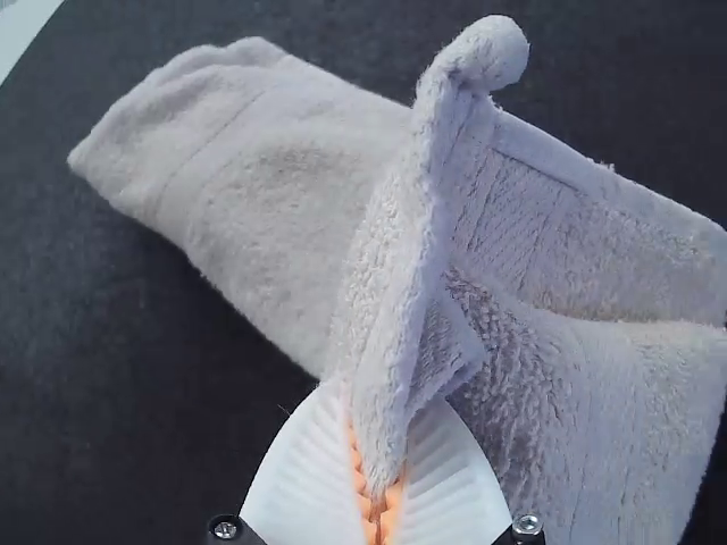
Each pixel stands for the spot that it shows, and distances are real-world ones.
Input: Estimate the distance that separates the spot at pixel x=708, y=38 and the spot at pixel x=157, y=309.
Output: 28.5 cm
Input: Out of the spot at pixel x=36, y=101 and the spot at pixel x=102, y=503, which is closer in?
Output: the spot at pixel x=102, y=503
Input: Find the distance between the spot at pixel x=596, y=51 and the camera.
Output: 24.0 cm
Input: What distance separates the spot at pixel x=695, y=142 from the camera?
Output: 21.2 cm
Input: What's the distance from my viewpoint to the spot at pixel x=157, y=309?
Output: 27.4 cm
Input: Range to the spot at pixel x=708, y=38?
Output: 22.2 cm
Input: At what distance from the camera does the spot at pixel x=53, y=357 appear?
Output: 29.3 cm
